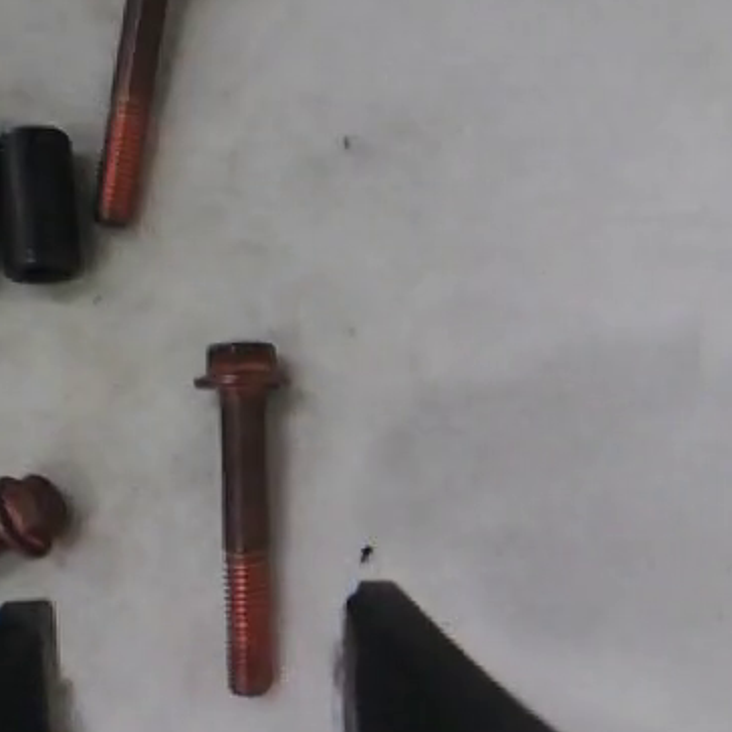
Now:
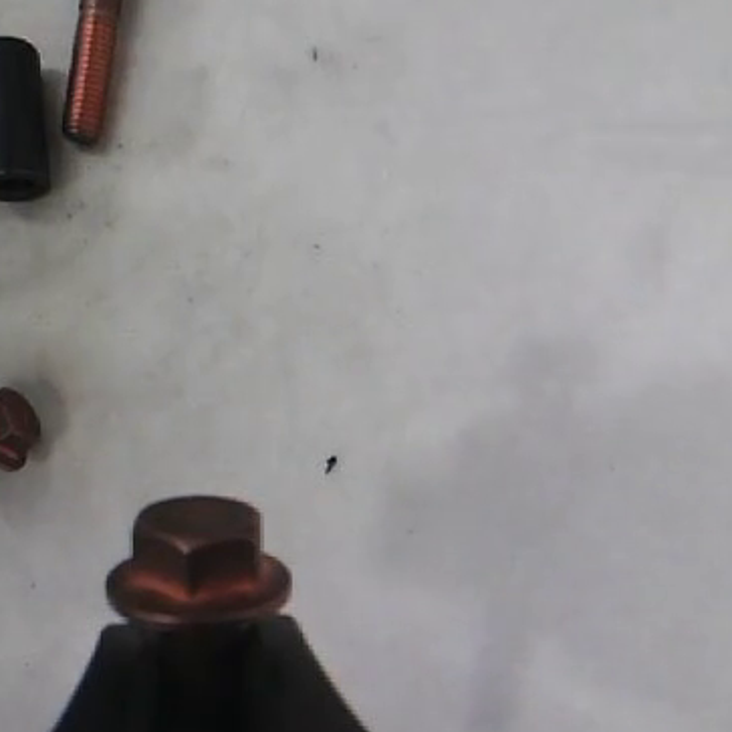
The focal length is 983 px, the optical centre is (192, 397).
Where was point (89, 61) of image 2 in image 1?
[121, 149]
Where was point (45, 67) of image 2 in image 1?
[76, 153]
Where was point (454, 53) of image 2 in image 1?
[486, 145]
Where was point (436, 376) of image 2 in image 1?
[473, 465]
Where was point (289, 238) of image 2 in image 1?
[322, 325]
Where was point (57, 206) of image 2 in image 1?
[88, 289]
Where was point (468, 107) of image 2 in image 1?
[501, 198]
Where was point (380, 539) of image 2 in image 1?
hidden
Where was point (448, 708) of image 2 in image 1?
out of view
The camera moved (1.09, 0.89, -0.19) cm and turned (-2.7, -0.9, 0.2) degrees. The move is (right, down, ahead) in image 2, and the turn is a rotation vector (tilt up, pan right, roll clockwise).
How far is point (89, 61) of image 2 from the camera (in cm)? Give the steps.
In image 1: (121, 149)
Lens distortion: small
Corrected for the turn = (121, 149) rotated by (2.7, 0.9, -0.2) degrees = (135, 100)
Parallax in x = 135 - 89 = 46 px
Pixels from centre = 135 - 192 = -57 px
Depth = (focal length × move right - pixels from centre × move ahead) / parallax = (983 × 1.09 - (-57) × (-0.19)) / 46 = (1071.47 - 10.83) / 46 = 1060.64 / 46 = 23.1 cm
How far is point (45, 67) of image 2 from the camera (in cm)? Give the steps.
In image 1: (76, 153)
Lens distortion: small
Corrected for the turn = (76, 153) rotated by (2.7, 0.9, -0.2) degrees = (89, 104)
Parallax in x = 89 - 45 = 44 px
Pixels from centre = 89 - 192 = -103 px
Depth = (focal length × move right - pixels from centre × move ahead) / parallax = (983 × 1.09 - (-103) × (-0.19)) / 44 = (1071.47 - 19.57) / 44 = 1051.9 / 44 = 23.9 cm
